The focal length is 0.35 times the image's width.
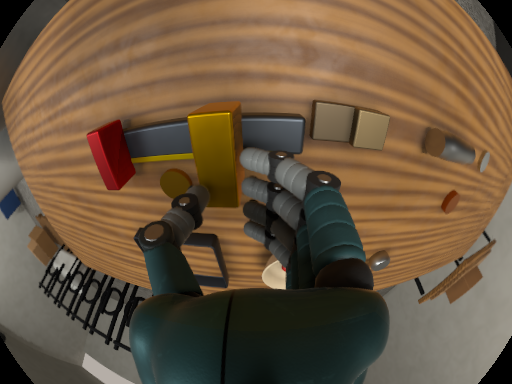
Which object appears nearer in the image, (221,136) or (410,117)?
(221,136)

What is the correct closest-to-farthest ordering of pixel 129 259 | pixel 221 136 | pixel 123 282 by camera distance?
pixel 221 136 → pixel 129 259 → pixel 123 282

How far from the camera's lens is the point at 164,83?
178mm

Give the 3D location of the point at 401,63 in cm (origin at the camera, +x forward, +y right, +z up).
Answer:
(13.8, 20.3, 17.9)

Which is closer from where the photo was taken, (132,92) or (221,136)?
(221,136)

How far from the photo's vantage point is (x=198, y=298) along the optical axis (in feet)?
0.125

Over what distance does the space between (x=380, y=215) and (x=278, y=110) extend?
0.292 metres

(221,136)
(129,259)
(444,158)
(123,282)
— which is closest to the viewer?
(221,136)

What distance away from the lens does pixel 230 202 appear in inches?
6.31

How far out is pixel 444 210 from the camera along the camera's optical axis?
0.890 feet

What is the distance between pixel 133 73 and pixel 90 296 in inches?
367.89

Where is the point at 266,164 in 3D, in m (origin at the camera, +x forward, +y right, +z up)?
(0.106, 0.006, 0.017)

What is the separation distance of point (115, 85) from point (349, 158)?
0.370 metres

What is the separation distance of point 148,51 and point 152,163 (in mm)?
173

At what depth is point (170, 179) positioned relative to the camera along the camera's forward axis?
0.835ft

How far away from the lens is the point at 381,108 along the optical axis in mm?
184

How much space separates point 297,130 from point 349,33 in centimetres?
15.1

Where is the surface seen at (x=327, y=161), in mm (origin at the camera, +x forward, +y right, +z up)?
(240, 104, 44)

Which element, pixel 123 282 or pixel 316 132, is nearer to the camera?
pixel 316 132

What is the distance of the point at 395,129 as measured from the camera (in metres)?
0.199

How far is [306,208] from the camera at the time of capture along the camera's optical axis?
0.075 metres

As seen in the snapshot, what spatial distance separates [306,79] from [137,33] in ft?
0.777

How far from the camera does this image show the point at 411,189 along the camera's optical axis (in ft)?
0.854
